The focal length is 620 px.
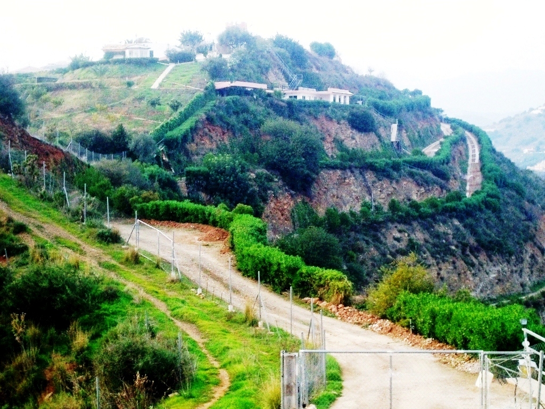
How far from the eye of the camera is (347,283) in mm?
20922

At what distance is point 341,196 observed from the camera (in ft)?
197

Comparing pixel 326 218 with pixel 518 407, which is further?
pixel 326 218

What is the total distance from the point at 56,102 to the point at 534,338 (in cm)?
5652

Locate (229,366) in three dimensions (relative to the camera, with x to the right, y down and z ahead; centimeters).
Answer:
(-102, 383, 1474)

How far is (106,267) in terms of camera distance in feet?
71.5

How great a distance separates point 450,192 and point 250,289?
5151 cm

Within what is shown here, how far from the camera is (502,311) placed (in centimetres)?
1530

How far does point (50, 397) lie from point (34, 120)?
154 ft

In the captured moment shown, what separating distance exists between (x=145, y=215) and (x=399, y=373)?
2049 cm

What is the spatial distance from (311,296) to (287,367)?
35.5 ft

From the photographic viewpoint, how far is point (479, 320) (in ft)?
49.4

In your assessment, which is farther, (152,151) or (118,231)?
(152,151)

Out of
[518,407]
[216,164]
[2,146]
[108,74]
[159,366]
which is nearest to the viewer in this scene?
[518,407]

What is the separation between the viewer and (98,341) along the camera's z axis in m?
15.8

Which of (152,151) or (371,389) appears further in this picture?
(152,151)

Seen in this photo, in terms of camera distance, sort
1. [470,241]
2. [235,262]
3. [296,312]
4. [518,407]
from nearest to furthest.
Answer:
[518,407]
[296,312]
[235,262]
[470,241]

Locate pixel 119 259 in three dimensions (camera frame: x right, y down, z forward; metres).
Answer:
(-5.63, 2.01, 22.97)

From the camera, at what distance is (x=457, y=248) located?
5644 centimetres

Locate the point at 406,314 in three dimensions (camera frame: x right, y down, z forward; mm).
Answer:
(3931, 3228, 18328)

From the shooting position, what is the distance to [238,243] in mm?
24734

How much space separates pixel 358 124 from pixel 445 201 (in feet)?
67.3

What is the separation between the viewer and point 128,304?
1794cm
